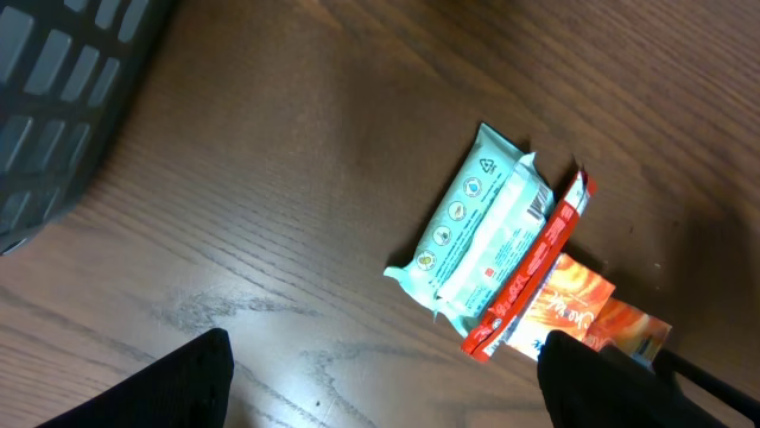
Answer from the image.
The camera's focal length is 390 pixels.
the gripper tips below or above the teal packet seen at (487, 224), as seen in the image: Below.
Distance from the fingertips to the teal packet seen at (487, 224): 0.175 m.
